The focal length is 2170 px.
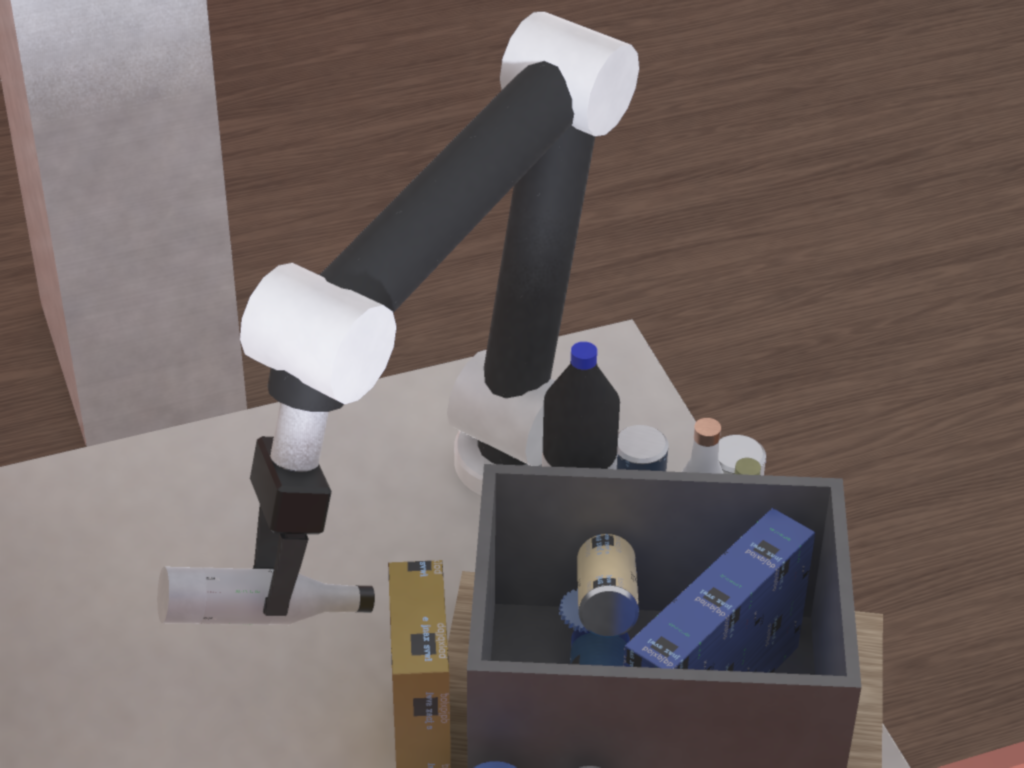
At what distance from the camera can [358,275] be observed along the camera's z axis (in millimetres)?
2213

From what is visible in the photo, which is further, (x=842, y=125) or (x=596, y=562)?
(x=842, y=125)

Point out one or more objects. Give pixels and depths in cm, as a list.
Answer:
- can (607, 585): 235.7 cm
- box (419, 664): 221.8 cm

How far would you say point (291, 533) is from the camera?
2251 millimetres

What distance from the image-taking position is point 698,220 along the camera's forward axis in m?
4.097

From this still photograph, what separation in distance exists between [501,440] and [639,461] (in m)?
0.176

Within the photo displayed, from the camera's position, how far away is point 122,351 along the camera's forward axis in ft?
11.489

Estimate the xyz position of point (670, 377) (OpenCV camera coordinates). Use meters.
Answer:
(0.276, -0.011, 3.768)

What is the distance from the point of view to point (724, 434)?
3.663m

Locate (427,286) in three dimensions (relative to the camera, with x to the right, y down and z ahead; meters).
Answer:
(-0.154, -0.178, 3.945)

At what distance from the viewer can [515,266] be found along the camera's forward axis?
254.1cm

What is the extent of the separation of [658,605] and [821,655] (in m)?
0.216

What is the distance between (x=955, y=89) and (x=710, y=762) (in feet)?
8.085

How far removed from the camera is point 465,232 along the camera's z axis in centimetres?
231.1

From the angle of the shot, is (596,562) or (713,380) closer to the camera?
(596,562)

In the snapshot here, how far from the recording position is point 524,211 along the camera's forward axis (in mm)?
2505

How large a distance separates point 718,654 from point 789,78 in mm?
2344

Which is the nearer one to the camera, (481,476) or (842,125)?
(481,476)
